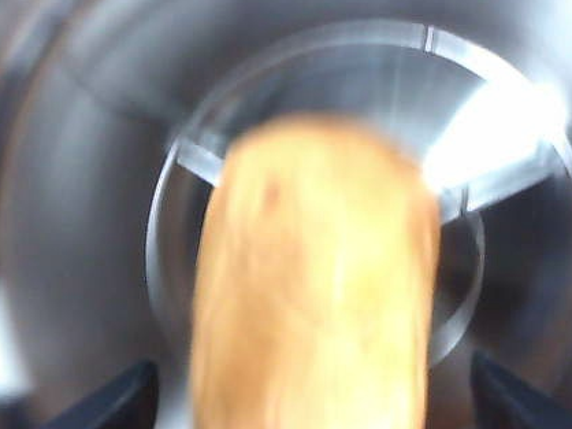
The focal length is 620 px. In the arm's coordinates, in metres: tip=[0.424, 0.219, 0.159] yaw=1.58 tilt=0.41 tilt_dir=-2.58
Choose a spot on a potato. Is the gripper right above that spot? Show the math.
Potato: at (316, 343)
Going straight down, the gripper lands at: (318, 379)
Error right in the image ≈ 0.003 m
Error up in the image ≈ 0.011 m
Image right, in the arm's axes = (cos(yaw), sin(yaw)) = (cos(1.58), sin(1.58)) = (-0.009, 1.000)
Image up, in the arm's axes = (-sin(yaw), cos(yaw)) = (-1.000, -0.009)
Move = error right * image right + error up * image up = 0.003 * (-0.009, 1.000) + 0.011 * (-1.000, -0.009) = (-0.011, 0.003) m
New position = tip + move = (0.424, 0.219) + (-0.011, 0.003) = (0.413, 0.222) m
Length of the move = sqrt((-0.011)^2 + 0.003^2) = 0.011 m
Lined up (within 0.02 m)? 0.011 < 0.02, so yes
